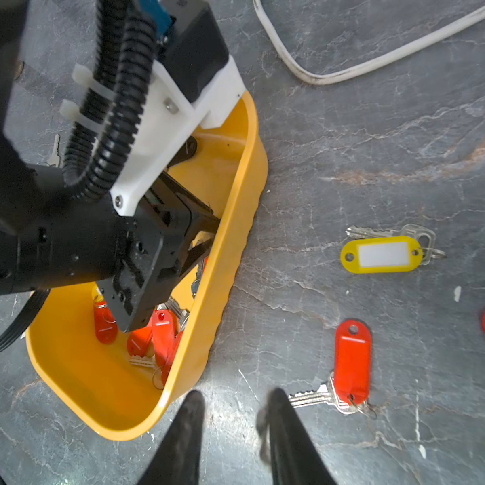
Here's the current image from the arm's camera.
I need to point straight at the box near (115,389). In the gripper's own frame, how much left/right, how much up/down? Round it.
10 centimetres left and 11 centimetres down

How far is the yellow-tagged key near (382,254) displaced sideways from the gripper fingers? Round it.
10 centimetres right

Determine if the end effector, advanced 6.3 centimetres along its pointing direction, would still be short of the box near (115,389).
Yep

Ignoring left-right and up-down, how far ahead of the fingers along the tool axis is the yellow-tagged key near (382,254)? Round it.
Around 10 centimetres

